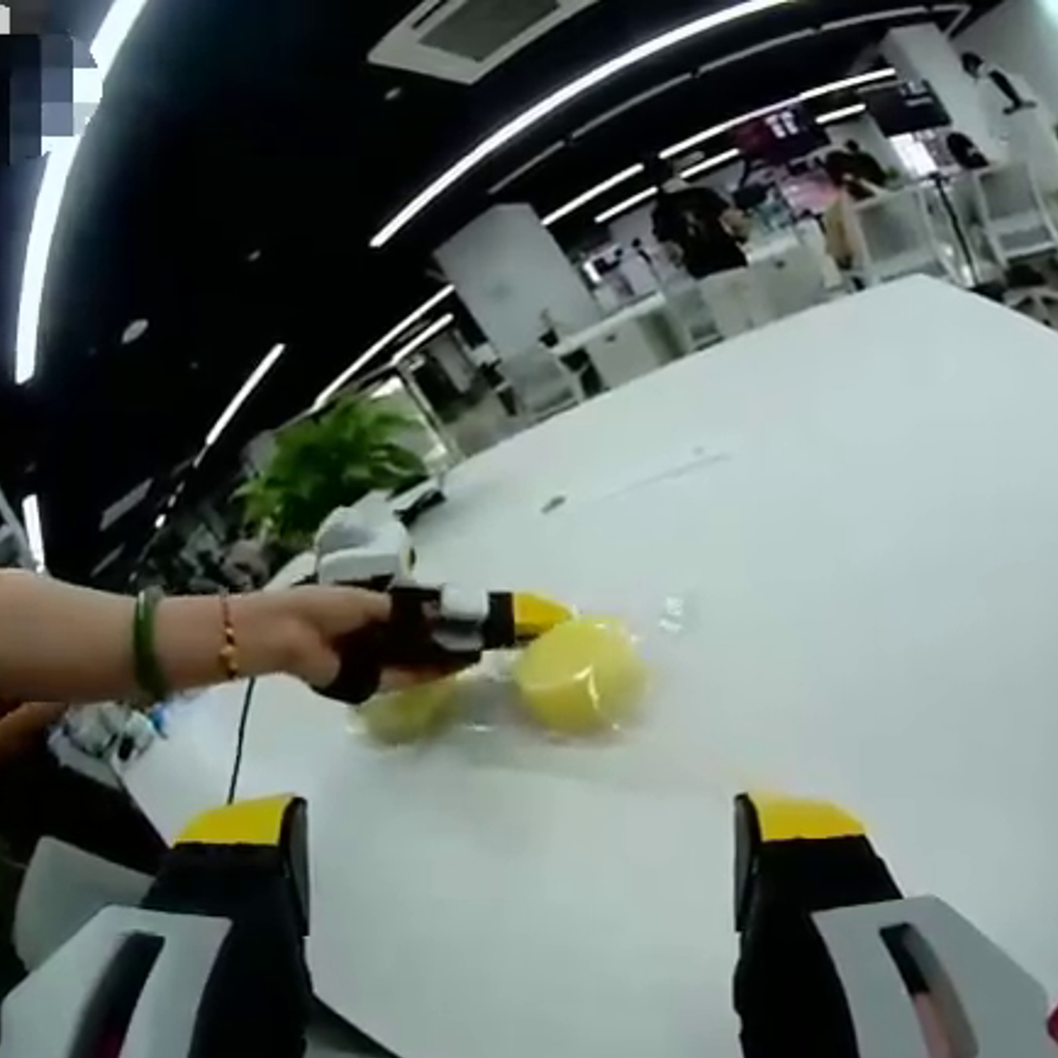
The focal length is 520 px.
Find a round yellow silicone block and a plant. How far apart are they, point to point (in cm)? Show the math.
Round yellow silicone block: pixel (581, 671), depth ≈ 29.3 cm
Plant: pixel (337, 457), depth ≈ 87.5 cm
Difference in the image plane ≈ 45.3 cm
Depth difference = 87.5 - 29.3 = 58.2 cm
Straight-line distance = sqrt(difference in the image plane^2 + depth difference^2) = sqrt(45.3^2 + 58.2^2) = 73.8 cm
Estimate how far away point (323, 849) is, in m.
0.339
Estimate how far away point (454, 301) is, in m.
5.084
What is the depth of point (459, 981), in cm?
19.3
